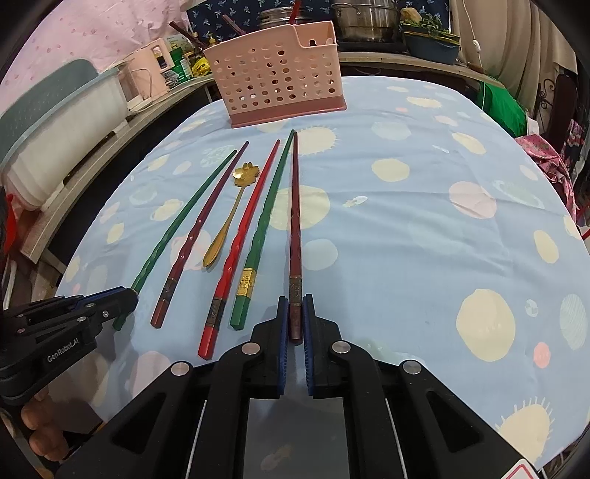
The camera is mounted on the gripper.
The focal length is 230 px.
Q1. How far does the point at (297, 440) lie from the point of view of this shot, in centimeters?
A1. 8.3 centimeters

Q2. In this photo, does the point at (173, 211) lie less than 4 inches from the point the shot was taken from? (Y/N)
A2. N

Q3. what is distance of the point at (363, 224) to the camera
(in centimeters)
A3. 15.5 centimeters

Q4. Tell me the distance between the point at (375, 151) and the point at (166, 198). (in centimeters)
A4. 23.8 centimeters

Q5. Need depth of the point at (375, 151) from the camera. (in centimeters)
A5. 20.4 centimeters

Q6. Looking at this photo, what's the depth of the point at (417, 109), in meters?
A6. 0.259 meters

